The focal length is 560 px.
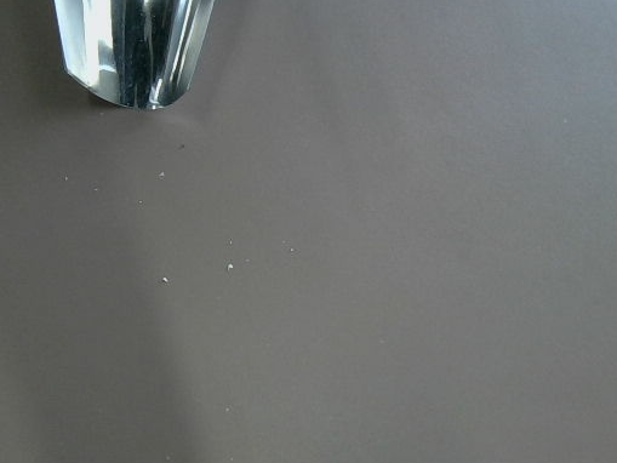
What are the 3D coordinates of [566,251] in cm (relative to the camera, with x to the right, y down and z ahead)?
(15.8, 1.2, 35.0)

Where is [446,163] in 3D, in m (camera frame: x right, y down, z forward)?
(0.083, -0.041, 0.339)

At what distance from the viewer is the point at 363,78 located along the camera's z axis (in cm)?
33.1

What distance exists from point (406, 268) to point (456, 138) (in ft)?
0.275

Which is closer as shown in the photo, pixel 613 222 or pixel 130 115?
pixel 130 115

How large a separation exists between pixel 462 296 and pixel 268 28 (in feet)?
0.653

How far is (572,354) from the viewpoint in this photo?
14.03 inches

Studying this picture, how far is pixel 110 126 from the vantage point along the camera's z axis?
0.322 metres

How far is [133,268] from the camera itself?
1.087ft

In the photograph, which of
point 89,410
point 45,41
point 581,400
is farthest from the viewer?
point 581,400

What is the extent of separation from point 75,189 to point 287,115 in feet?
0.433

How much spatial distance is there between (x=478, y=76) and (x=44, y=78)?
256mm

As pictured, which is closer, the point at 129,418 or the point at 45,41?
the point at 45,41

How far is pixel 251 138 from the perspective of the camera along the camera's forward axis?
32.9 cm

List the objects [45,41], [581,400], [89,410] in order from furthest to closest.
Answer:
[581,400], [89,410], [45,41]

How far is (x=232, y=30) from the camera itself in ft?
1.061

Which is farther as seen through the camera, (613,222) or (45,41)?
(613,222)

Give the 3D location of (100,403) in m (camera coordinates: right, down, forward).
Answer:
(-0.125, 0.103, 0.337)

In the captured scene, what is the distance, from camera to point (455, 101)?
1.103 feet

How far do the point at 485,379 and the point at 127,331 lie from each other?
0.220m

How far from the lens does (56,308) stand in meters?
0.330

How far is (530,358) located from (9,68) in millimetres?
357

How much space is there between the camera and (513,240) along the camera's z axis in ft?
1.138
